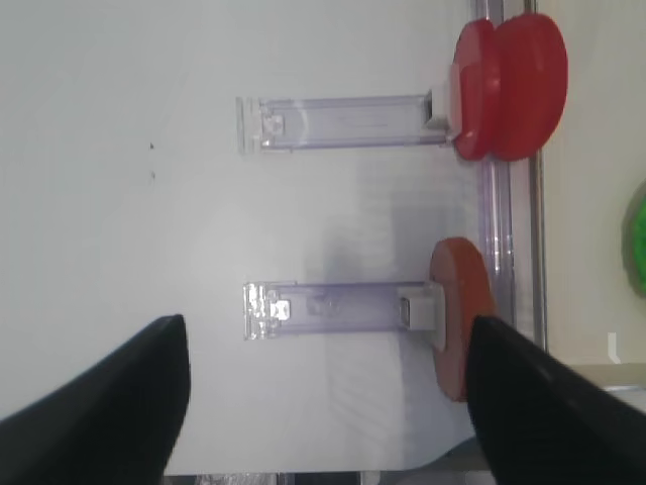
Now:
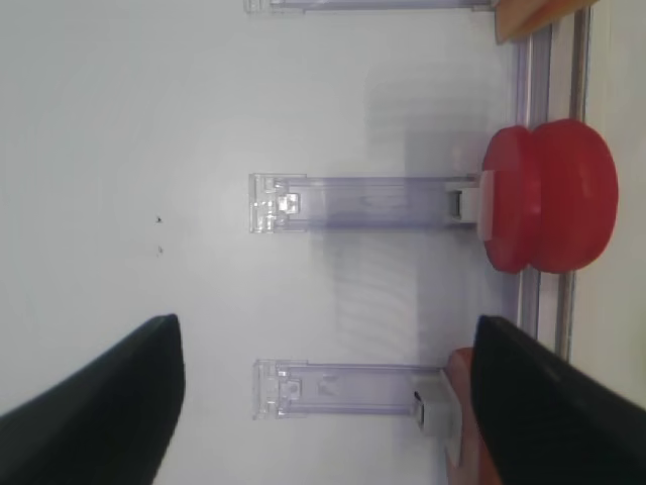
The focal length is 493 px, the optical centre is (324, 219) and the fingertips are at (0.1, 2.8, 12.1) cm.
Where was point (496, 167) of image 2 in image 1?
[462, 63]
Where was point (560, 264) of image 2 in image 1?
[521, 146]
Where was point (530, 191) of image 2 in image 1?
[490, 72]
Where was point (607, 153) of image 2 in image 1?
[556, 31]
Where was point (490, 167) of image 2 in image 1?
[457, 62]
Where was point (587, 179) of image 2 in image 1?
[540, 57]
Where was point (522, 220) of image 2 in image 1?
[484, 97]
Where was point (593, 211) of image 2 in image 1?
[547, 84]
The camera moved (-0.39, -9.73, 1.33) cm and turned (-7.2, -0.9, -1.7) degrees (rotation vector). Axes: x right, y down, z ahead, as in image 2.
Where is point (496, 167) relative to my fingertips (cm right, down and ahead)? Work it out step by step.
Match in image 1: (462, 63)
Lens distortion: small
Without the rotation = (462, 63) rotated by (7.2, 0.9, 1.7) degrees = (483, -5)
Disparity in y = -5 − 167 = -172 px
Pixels from centre = -5 − 219 = -224 px
Depth = (focal length × move down − pixels from centre × move ahead) ÷ disparity = (493 × (-9.73) − (-224) × 1.33) ÷ (-172) = (-4796.89 − (-297.92)) ÷ (-172) = -4498.97 ÷ (-172) = 26.2 cm
Right of the camera = (x − centre x) × depth ÷ focal length = (496 − 324) × 26.2 ÷ 493 = 9.1 cm
Down from the camera = (y − centre y) × depth ÷ focal length = (167 − 219) × 26.2 ÷ 493 = -2.8 cm
From the fingertips = (right, down, depth) − fingertips = (9.1, -2.8, 26.2) − (0.1, 2.8, 12.1) = (9.0, -5.6, 14.1) cm
Between the fingers? no
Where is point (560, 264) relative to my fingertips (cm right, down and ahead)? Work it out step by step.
Match in image 1: (521, 146)
Lens distortion: small
Without the rotation = (521, 146) rotated by (7.2, 0.9, 1.7) degrees = (539, 87)
Disparity in y = 87 − 264 = -177 px
Pixels from centre = 87 − 219 = -132 px
Depth = (focal length × move down − pixels from centre × move ahead) ÷ disparity = (493 × (-9.73) − (-132) × 1.33) ÷ (-177) = (-4796.89 − (-175.56)) ÷ (-177) = -4621.33 ÷ (-177) = 26.1 cm
Right of the camera = (x − centre x) × depth ÷ focal length = (560 − 324) × 26.1 ÷ 493 = 12.5 cm
Down from the camera = (y − centre y) × depth ÷ focal length = (264 − 219) × 26.1 ÷ 493 = 2.4 cm
From the fingertips = (right, down, depth) − fingertips = (12.5, 2.4, 26.1) − (0.1, 2.8, 12.1) = (12.4, -0.4, 14.0) cm
Between the fingers? no
